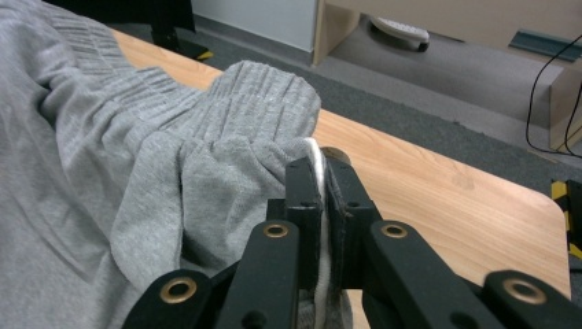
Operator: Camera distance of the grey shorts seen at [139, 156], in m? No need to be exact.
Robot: 0.16 m.
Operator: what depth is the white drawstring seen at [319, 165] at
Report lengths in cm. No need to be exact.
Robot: 11 cm.
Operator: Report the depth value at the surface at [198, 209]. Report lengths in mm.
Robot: 142 mm.
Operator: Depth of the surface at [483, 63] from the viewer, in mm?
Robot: 1683 mm.
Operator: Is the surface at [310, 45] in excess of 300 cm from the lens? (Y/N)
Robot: N.
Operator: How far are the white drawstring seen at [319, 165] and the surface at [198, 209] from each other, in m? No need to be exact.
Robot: 0.07 m.
